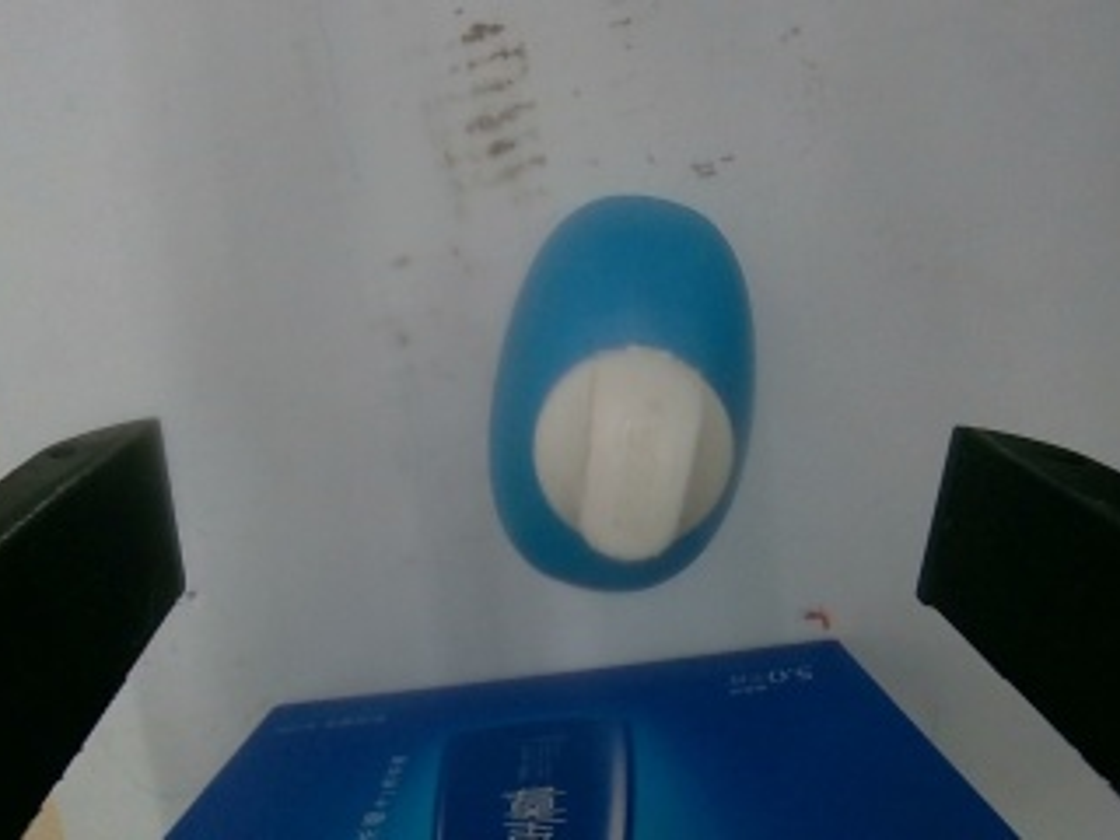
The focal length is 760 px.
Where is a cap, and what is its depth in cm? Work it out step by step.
Position in the image: (631, 453)
Edge pixels: (555, 514), (709, 382)
Size in the image = sqrt((709 - 555)^2 + (514 - 382)^2) = 203 px
Actual size: about 3.4 cm
Distance = focal length * actual size / size in the image = 760 * 3.4 / 203 = 12.7 cm
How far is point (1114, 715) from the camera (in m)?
0.068
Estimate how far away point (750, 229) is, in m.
0.298
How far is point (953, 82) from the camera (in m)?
0.284
